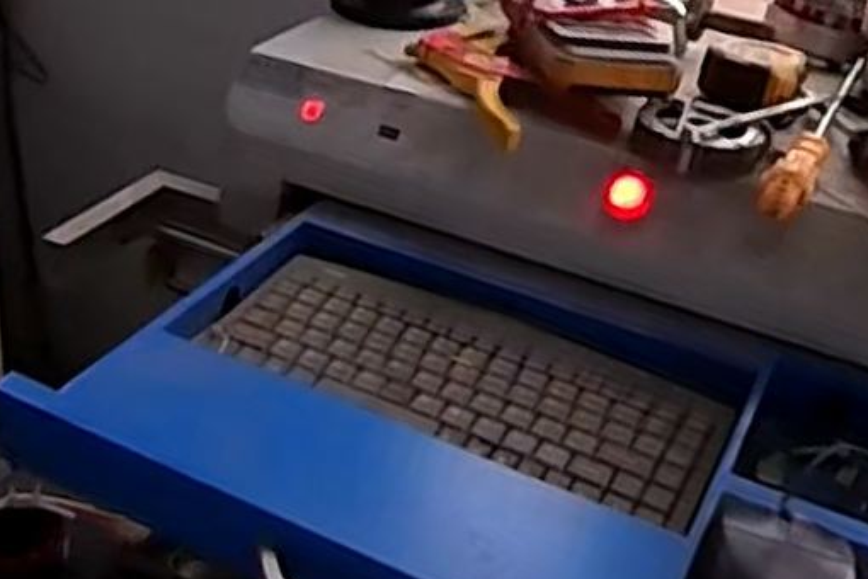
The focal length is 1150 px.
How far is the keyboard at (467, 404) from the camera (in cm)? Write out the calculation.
Edge pixels: (254, 291), (710, 473)
Physical span across the view ~ 29.2 cm
Apparent span = sqrt((710 - 254)**2 + (473 - 291)**2) = 491 px
Distance = focal length * physical span / apparent span = 1150 * 29.2 / 491 = 68.4 cm
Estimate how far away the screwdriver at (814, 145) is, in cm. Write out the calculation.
Edge pixels: (864, 64), (756, 198)
Physical span across the view ~ 11.4 cm
Apparent span = sqrt((864 - 756)**2 + (198 - 64)**2) = 172 px
Distance = focal length * physical span / apparent span = 1150 * 11.4 / 172 = 76.2 cm
